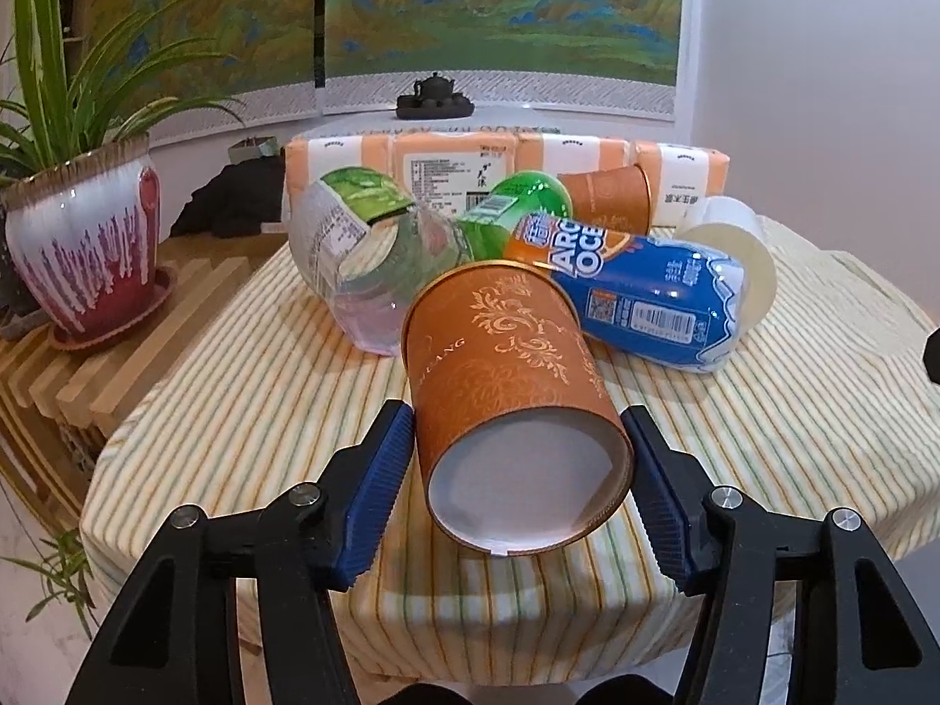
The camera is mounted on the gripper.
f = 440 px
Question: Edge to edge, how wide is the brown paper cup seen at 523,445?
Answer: 4.9 centimetres

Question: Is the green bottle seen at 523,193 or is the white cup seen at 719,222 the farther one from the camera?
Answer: The green bottle

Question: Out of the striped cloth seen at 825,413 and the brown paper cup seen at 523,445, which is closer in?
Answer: The brown paper cup

